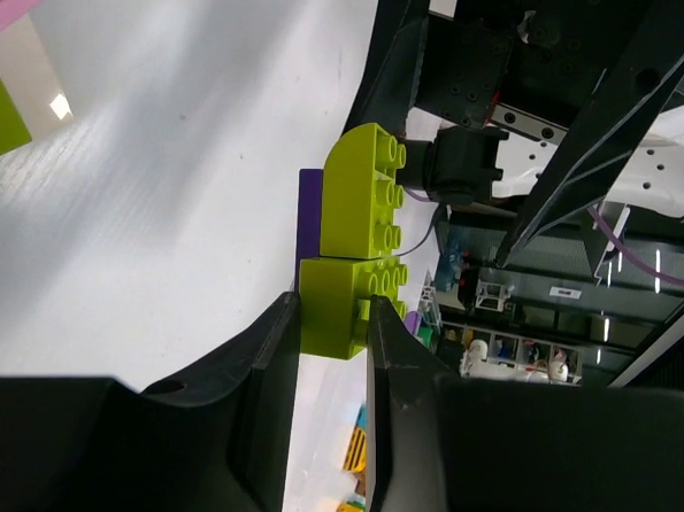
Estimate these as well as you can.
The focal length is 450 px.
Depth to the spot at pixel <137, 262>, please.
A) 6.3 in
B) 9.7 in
B
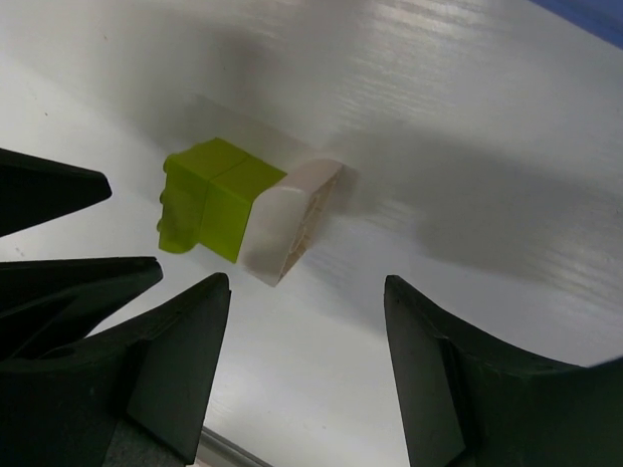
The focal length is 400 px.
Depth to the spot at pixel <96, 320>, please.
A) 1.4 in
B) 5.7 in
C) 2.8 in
B
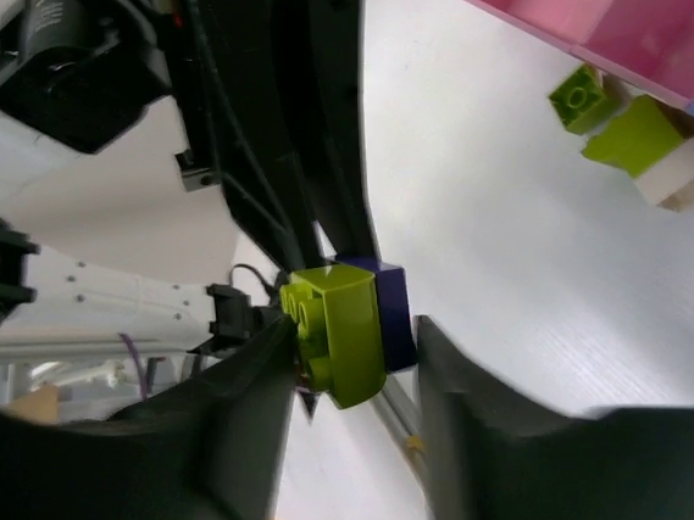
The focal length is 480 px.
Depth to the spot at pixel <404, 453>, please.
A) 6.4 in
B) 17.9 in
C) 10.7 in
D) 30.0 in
B
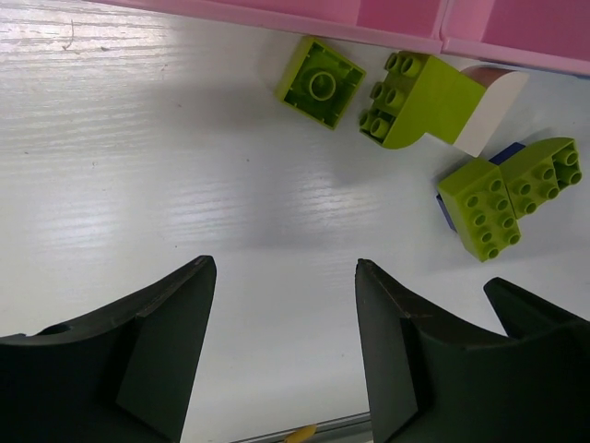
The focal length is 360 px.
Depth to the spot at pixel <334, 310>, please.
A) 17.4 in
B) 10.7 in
B
